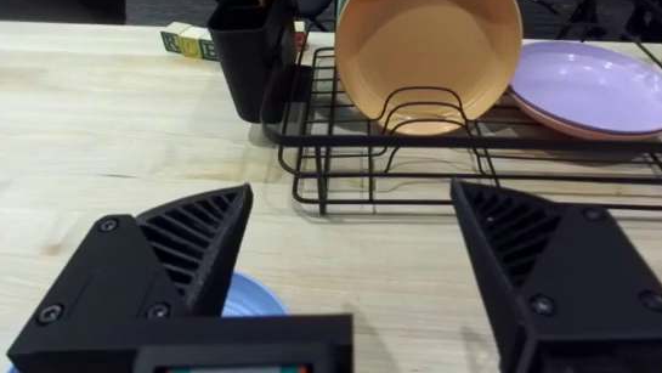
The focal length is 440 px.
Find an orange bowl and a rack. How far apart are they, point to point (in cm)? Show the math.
Orange bowl: pixel (428, 37), depth: about 43.3 cm
Rack: pixel (552, 167), depth: about 42.7 cm
Offset in the image plane: about 17.3 cm
Depth offset = 43.3 - 42.7 = 0.6 cm
Total distance = sqrt(offset in the image plane^2 + depth offset^2) = sqrt(17.3^2 + 0.6^2) = 17.3 cm
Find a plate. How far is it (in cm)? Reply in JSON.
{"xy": [595, 88], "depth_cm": 48.4}
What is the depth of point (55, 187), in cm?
40.4
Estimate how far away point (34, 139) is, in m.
0.459
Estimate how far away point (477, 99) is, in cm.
44.3
